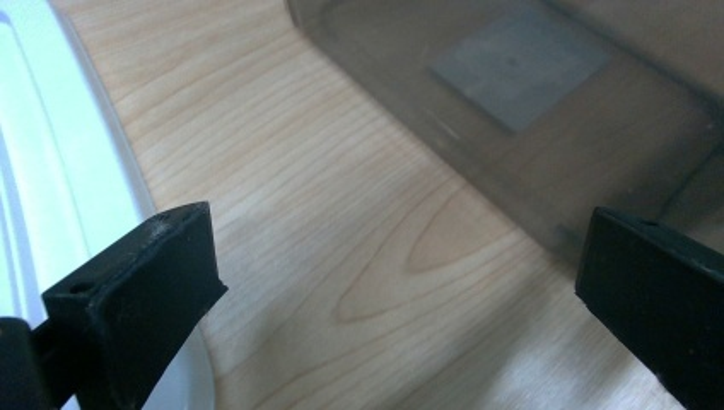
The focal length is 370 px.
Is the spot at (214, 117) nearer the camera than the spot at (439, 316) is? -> no
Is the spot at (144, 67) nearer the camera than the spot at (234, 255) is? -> no
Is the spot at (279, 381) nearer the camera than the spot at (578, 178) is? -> yes
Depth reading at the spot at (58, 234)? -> 0.126 m
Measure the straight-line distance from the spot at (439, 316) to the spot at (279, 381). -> 0.053 m
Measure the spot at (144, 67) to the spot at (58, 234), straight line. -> 0.081 m
